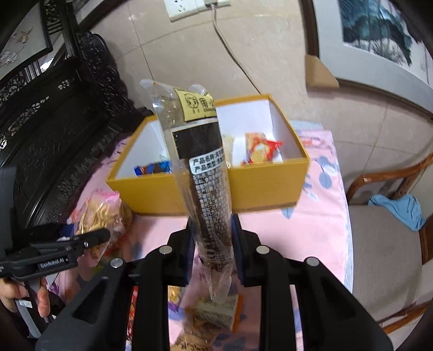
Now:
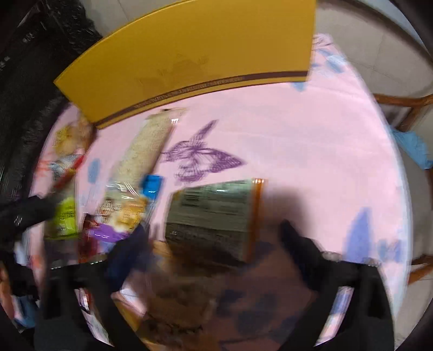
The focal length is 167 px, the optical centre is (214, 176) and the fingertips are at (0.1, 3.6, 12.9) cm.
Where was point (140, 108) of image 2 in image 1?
[175, 215]
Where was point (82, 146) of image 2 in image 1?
[121, 224]
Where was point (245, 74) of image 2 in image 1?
[248, 208]
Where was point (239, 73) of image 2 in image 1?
[244, 207]
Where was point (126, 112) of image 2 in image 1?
[163, 214]
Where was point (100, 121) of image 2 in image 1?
[141, 213]
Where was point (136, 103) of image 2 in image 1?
[173, 212]
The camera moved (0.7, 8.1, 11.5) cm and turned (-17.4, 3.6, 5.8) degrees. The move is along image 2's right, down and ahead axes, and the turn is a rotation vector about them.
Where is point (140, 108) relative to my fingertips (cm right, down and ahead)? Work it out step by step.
Match in image 1: (175, 215)
Lens distortion: too large to triangulate
Estimated depth ~ 19.6 cm
Right of the camera ~ -10.1 cm
Down from the camera ~ -9.3 cm
Offset = (right, down, depth) - fingertips = (-10.1, -9.3, 19.6) - (0.1, 3.6, 12.9) = (-10.2, -12.9, 6.7) cm
Between the fingers? no
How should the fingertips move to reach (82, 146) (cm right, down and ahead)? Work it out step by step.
Match in image 1: (121, 224)
Lens distortion: too large to triangulate
Estimated depth ~ 19.3 cm
Right of the camera ~ -20.4 cm
Down from the camera ~ -4.7 cm
Offset = (right, down, depth) - fingertips = (-20.4, -4.7, 19.3) - (0.1, 3.6, 12.9) = (-20.5, -8.3, 6.4) cm
Between the fingers? no
